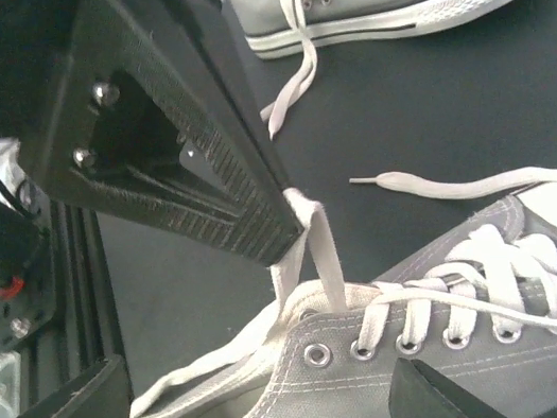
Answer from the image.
Operator: Is the fingertip distance to the shoe @ column 489, row 305 shorter than 20 cm?
Robot: Yes
